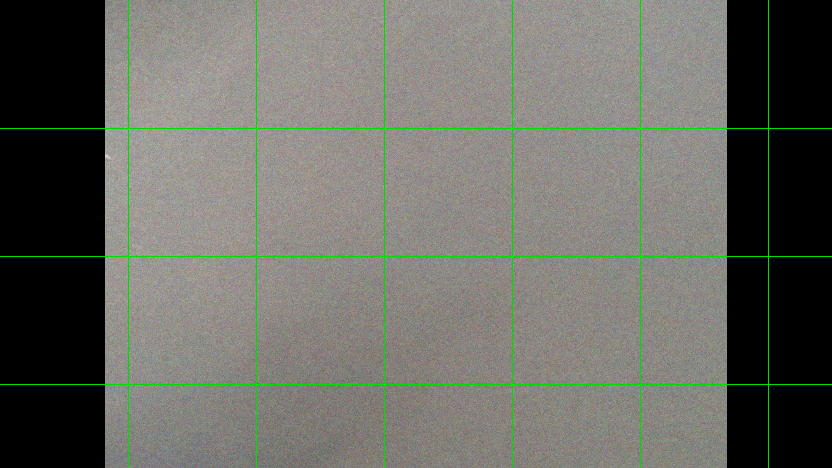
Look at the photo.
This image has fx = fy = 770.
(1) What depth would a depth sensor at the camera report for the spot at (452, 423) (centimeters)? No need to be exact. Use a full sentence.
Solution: The spot at (452, 423) lies at roughly 62 centimeters from the camera.
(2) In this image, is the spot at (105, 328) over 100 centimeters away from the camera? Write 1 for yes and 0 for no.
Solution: 0
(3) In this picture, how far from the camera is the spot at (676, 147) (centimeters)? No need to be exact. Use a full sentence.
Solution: In this image, the depth of the spot at (676, 147) is roughly 56 centimeters.
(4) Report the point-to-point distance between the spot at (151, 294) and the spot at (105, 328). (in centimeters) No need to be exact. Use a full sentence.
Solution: distance from the spot at (151, 294) to the spot at (105, 328) is roughly 5 centimeters
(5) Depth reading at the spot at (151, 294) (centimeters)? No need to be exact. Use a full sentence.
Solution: The distance between the lens and the spot at (151, 294) is 58 centimeters.
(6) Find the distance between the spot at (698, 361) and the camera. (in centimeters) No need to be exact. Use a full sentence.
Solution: The spot at (698, 361) sits 61 centimeters from the camera.
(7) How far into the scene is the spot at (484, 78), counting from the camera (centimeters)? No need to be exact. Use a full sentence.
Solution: In camera coordinates, the spot at (484, 78) has a depth of 54 centimeters.
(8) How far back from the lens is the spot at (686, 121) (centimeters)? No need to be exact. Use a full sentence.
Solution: The depth of the spot at (686, 121) is 56 centimeters.
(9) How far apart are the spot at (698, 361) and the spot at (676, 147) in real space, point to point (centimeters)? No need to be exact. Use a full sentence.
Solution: The distance of the spot at (698, 361) from the spot at (676, 147) is about 18 centimeters.
